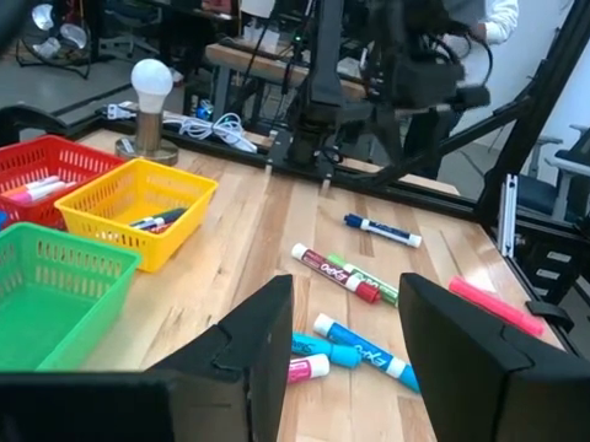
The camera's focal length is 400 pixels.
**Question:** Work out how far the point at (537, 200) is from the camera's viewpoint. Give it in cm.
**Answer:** I'd say 198.2 cm.

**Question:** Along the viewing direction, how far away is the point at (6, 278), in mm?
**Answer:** 342 mm, roughly.

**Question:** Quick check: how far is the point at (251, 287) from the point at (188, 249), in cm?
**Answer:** It comes to 9.3 cm.

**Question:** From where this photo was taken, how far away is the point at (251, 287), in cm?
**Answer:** It's 43.4 cm away.

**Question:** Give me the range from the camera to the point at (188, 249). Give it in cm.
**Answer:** 46.9 cm from the camera.

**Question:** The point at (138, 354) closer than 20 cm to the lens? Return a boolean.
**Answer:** False

